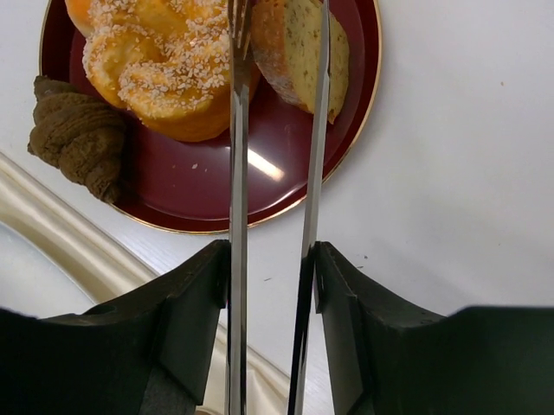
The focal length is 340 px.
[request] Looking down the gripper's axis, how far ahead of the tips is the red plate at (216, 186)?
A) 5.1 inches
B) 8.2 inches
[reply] A)
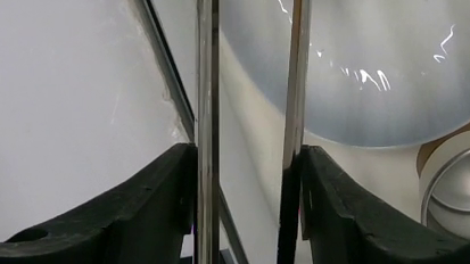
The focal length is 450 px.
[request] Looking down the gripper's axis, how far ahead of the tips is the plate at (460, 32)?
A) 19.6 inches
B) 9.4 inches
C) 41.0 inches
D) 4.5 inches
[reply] D)
